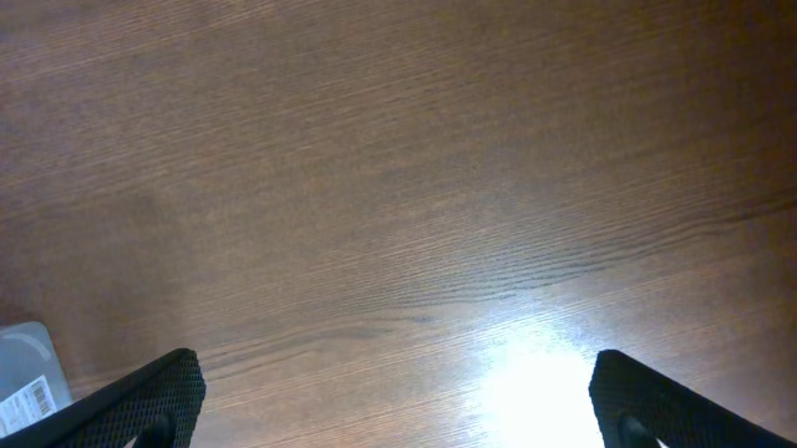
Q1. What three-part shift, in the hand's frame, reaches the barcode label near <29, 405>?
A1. left by 27.2 cm; down by 17.6 cm; forward by 14.1 cm

